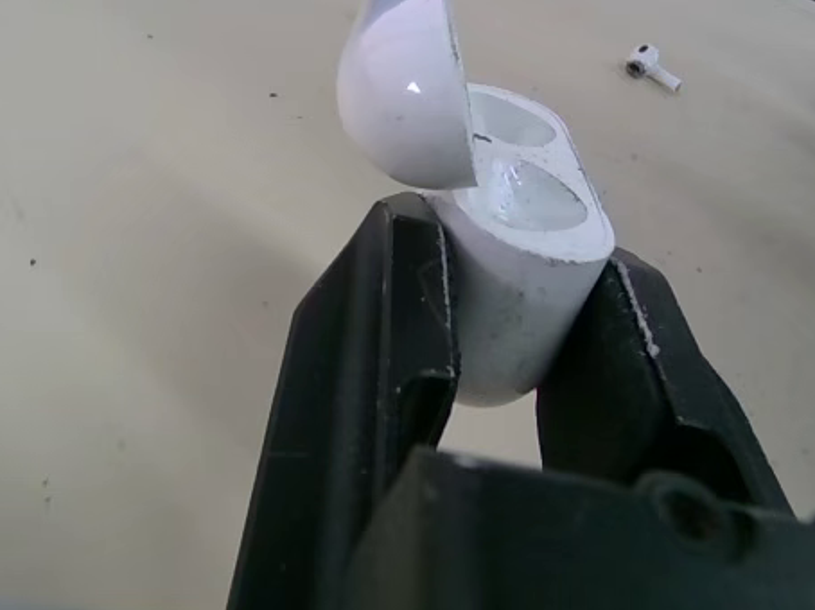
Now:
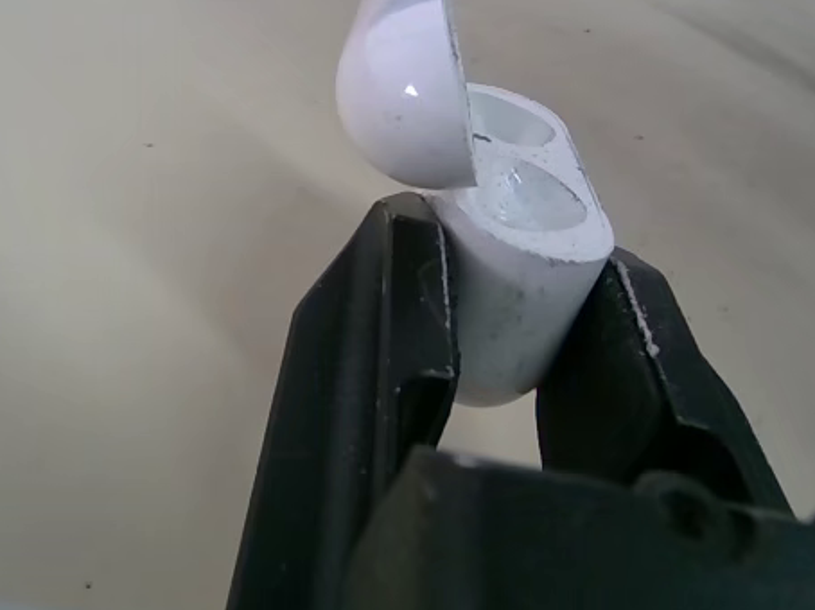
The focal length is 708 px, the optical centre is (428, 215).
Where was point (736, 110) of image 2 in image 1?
[776, 230]
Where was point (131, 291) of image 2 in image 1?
hidden
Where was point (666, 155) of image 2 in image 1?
[721, 280]
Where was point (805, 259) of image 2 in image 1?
out of view
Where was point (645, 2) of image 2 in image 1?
[681, 121]
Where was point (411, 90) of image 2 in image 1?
moved
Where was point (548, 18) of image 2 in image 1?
[599, 143]
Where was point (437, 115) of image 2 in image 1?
moved
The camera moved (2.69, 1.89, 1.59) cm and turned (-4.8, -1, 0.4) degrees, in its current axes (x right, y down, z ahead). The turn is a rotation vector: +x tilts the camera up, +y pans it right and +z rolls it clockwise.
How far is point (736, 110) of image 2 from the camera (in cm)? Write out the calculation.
Same point in image 1: (776, 230)
Lens distortion: small
Without the rotation = (776, 230) rotated by (4.8, 1, -0.4) degrees = (792, 168)
Parallax in y = 168 − 110 = 58 px
Pixels from centre = 168 − 215 = -47 px
Depth = (focal length × move down − pixels from centre × move ahead) ÷ parallax = (708 × 1.89 − (-47) × 1.59) ÷ 58 = (1338.12 − (-74.73)) ÷ 58 = 1412.85 ÷ 58 = 24.4 cm
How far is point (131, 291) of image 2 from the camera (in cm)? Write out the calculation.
Same point in image 1: hidden, so can't triangulate
Estimated depth ≈ 12.1 cm
